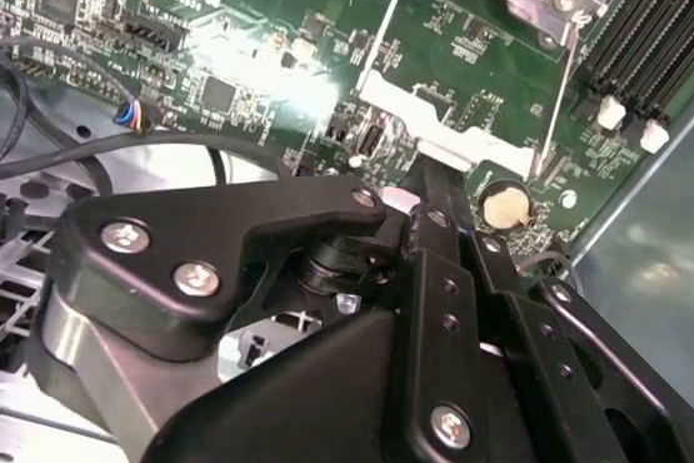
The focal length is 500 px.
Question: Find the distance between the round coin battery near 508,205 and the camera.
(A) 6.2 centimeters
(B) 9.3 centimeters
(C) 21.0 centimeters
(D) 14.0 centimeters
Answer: C

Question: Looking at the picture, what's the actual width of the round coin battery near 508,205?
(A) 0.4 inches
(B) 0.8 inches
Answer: B

